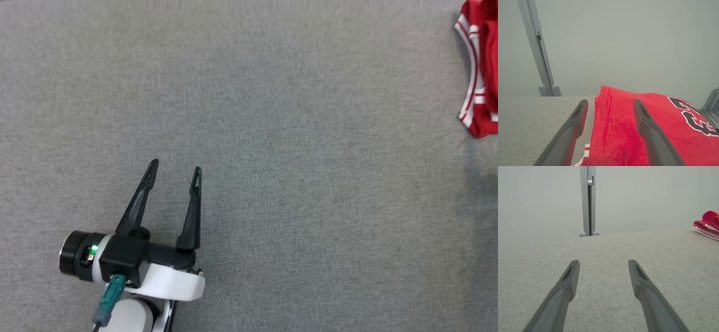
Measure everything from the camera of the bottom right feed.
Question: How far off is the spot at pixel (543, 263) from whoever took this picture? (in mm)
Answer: 216 mm.

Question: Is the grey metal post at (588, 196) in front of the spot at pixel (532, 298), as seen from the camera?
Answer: Nope.

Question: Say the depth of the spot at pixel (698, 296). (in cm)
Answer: 16.5 cm.

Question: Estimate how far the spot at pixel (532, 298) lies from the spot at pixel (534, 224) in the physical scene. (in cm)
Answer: 51.5 cm.

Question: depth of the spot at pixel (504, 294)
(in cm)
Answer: 15.6 cm.

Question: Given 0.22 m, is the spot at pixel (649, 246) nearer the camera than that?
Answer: Nope.

